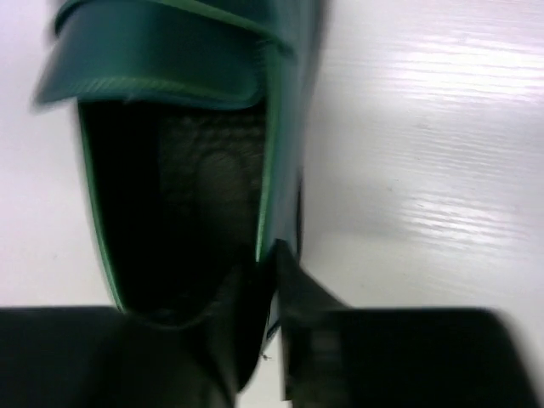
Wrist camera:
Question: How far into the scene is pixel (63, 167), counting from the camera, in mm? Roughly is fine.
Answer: 235

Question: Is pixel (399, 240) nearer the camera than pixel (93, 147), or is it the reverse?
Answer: pixel (93, 147)

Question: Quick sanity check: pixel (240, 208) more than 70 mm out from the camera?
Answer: yes

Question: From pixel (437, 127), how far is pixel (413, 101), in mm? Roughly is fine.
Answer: 18

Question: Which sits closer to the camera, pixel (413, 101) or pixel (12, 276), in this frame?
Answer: pixel (413, 101)

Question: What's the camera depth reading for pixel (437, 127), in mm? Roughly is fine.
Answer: 171

